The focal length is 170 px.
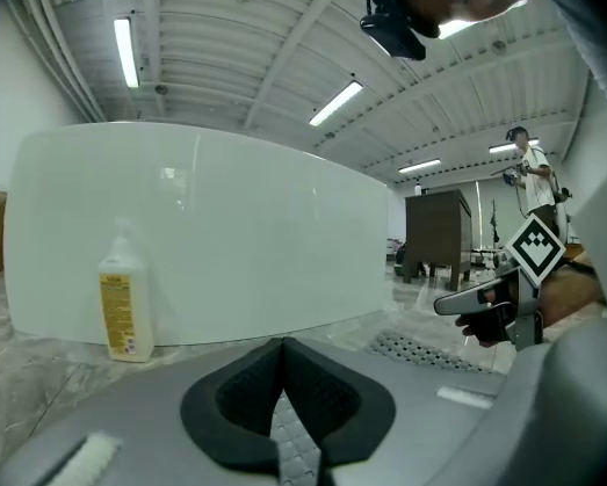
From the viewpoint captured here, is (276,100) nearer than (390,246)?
Yes

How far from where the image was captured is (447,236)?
117.6 cm

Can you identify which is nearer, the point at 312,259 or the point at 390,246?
the point at 312,259

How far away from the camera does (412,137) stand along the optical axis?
3.383 m

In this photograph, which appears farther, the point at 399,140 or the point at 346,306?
the point at 399,140

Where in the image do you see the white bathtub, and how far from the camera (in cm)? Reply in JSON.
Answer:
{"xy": [204, 234], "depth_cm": 37.8}

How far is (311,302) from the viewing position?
542mm

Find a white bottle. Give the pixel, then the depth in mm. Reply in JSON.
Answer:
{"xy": [127, 310], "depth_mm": 229}

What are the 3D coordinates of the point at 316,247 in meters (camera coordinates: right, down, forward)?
(0.040, 0.014, 0.546)

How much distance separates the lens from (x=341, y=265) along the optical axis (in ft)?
1.982

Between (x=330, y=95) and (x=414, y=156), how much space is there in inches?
114.36

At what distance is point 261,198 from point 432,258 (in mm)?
1453

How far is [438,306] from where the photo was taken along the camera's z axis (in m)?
0.211

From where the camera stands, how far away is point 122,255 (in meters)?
0.268

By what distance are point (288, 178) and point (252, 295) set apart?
34.7 cm

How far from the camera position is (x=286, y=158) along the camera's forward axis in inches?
19.24

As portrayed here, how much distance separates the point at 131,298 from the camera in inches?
9.36

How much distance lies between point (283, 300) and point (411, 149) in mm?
5052

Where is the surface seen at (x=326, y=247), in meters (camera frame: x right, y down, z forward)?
(0.076, 0.015, 0.568)
